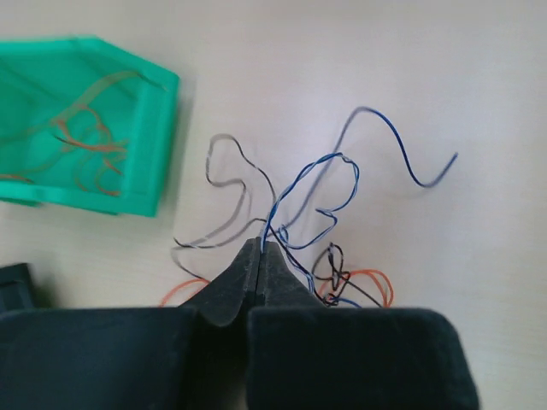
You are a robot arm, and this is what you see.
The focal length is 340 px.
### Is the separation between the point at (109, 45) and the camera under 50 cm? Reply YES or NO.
YES

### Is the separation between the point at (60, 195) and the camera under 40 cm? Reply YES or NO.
YES

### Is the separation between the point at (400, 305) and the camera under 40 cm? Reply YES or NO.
YES

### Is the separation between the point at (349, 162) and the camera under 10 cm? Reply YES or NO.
NO

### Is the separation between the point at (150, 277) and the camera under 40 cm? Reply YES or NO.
YES

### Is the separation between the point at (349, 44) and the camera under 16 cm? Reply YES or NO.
NO

